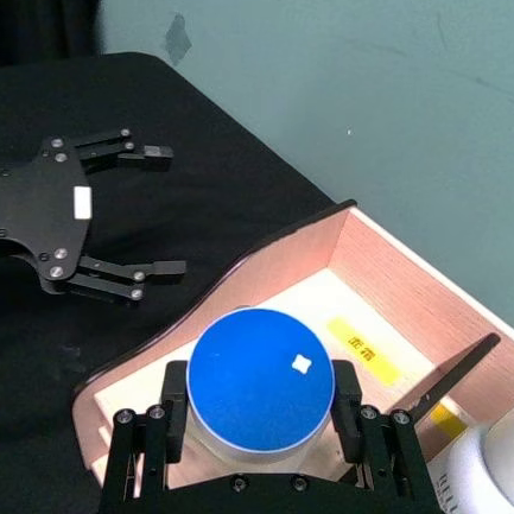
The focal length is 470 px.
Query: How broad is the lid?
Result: I'd say 1.8 inches.
